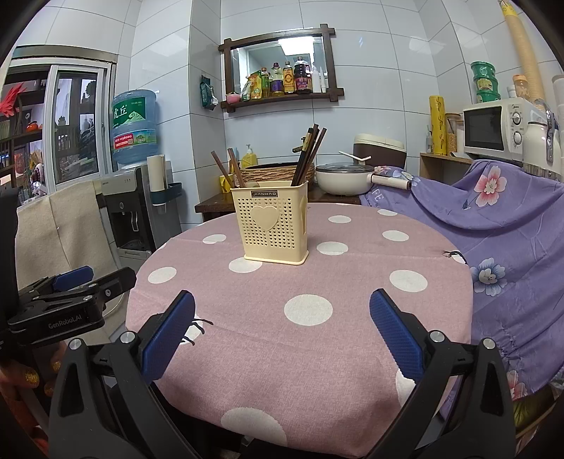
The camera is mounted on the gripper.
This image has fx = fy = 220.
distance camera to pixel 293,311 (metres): 0.301
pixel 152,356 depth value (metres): 0.062
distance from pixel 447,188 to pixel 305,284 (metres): 0.793
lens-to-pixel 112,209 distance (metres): 0.897
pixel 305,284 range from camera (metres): 0.364
